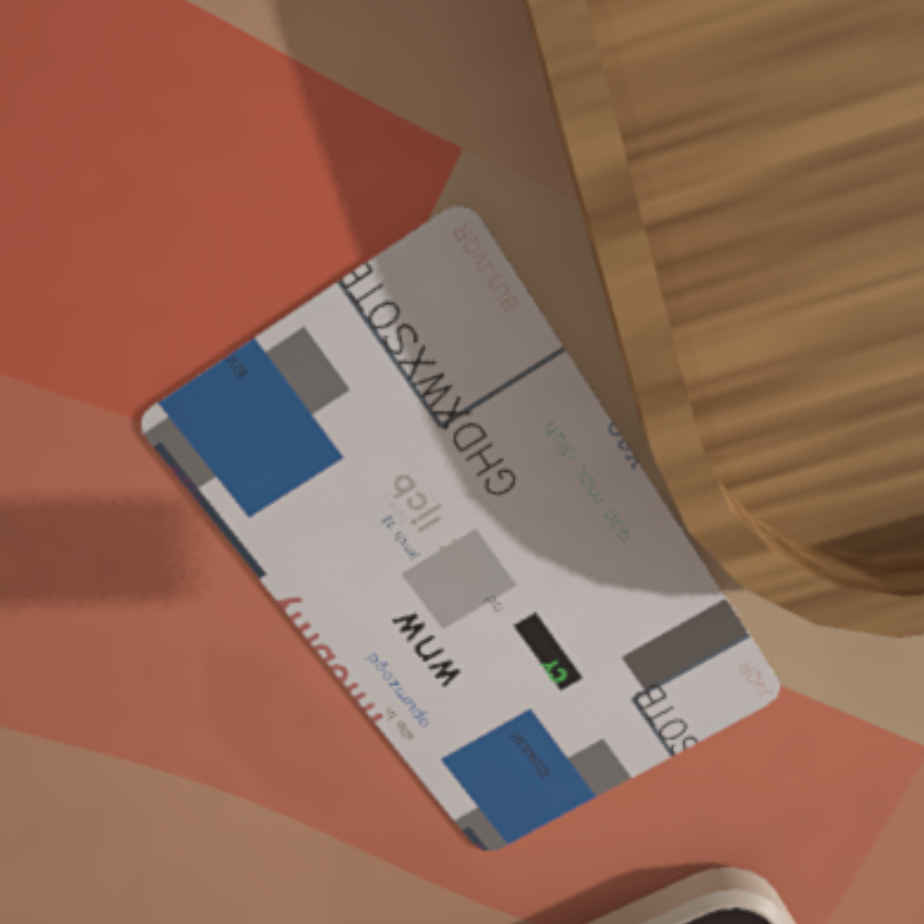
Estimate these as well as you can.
Query: The card: lateral and vertical shift needed to align the TCP? Measure in inches. Return JSON. Count right and down as positive.
Result: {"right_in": -0.2, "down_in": 0.0}
Query: What two moves in the plane normal to the approach direction would put the TCP in line with the surface at (568,374)? Measure in inches. Return JSON. Use signs: + is right and down.
Result: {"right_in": 0.3, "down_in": -0.9}
Query: What distance separates the card from the camera? Measure in inches. Return JSON.
Result: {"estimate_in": 5.9}
Query: Along the tool's pointing axis, how far past the tip is the surface at (164,615)? Measure in inches. Return JSON.
Result: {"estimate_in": 2.1}
